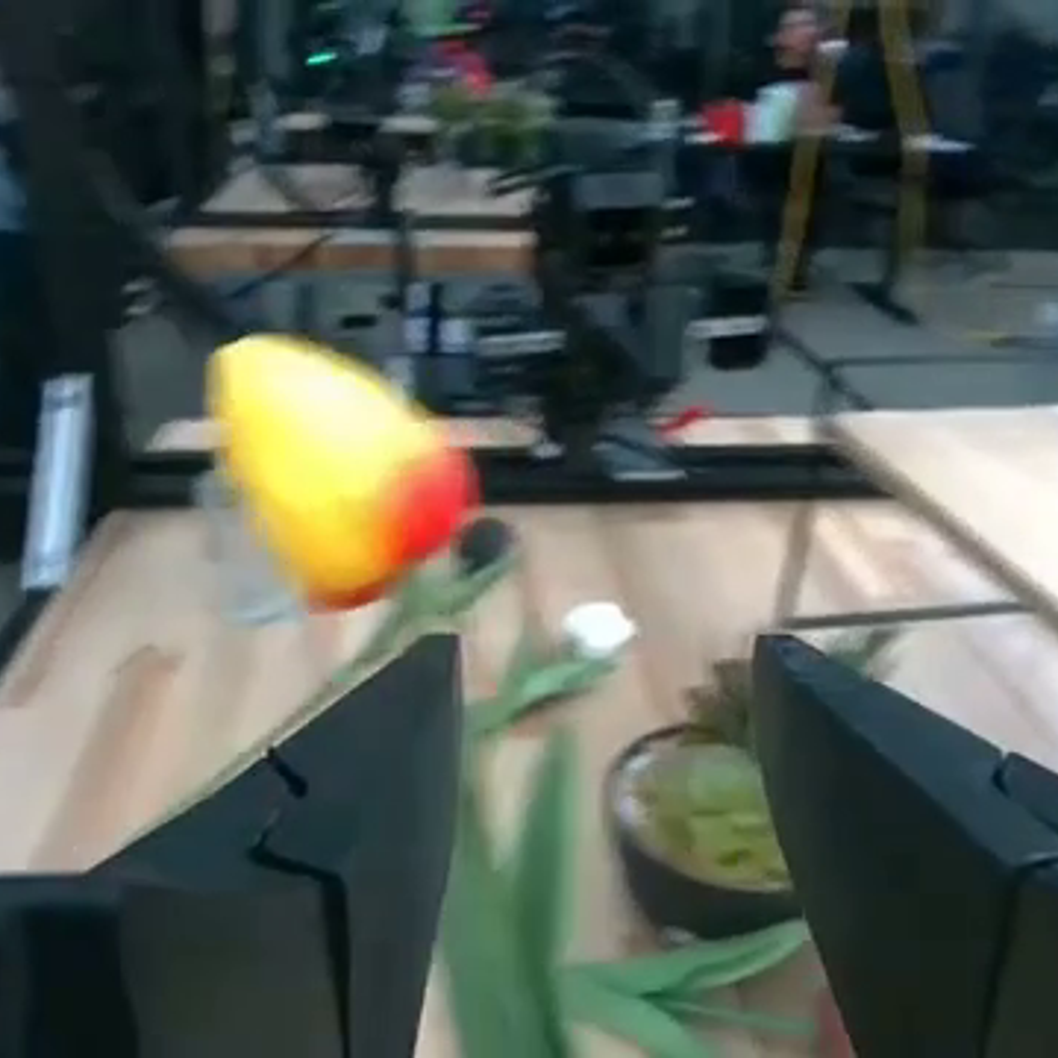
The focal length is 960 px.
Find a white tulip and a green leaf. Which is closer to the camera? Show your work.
White tulip: pixel (598, 630), depth ≈ 57.1 cm
Green leaf: pixel (709, 965), depth ≈ 36.0 cm
Compare the depths: 36.0 < 57.1
Closer to the camera: green leaf
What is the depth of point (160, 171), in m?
1.814
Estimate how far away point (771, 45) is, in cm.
376.5
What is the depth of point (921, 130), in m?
4.083
